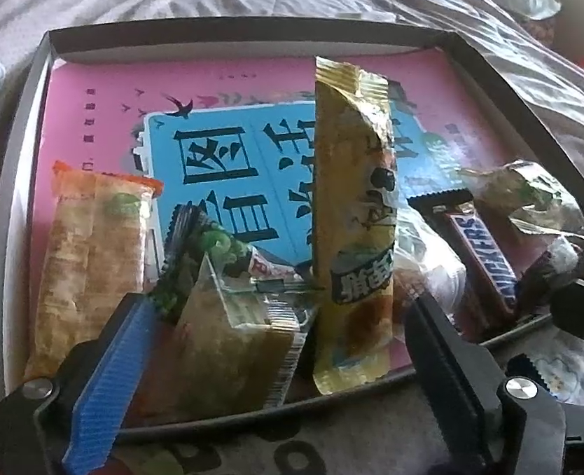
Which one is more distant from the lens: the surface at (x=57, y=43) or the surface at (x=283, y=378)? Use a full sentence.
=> Out of the surface at (x=57, y=43) and the surface at (x=283, y=378), the one further from the camera is the surface at (x=57, y=43).
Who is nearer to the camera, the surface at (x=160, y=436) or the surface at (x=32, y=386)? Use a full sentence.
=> Looking at the surface at (x=160, y=436) and the surface at (x=32, y=386), what sits nearer the lens is the surface at (x=32, y=386).
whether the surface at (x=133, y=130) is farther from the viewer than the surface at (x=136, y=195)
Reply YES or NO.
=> YES
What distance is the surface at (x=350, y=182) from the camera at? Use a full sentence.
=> The surface at (x=350, y=182) sits 14.0 centimetres from the camera.
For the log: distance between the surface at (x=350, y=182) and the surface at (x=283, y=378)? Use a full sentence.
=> A straight line from the surface at (x=350, y=182) to the surface at (x=283, y=378) would be 6.6 centimetres long.
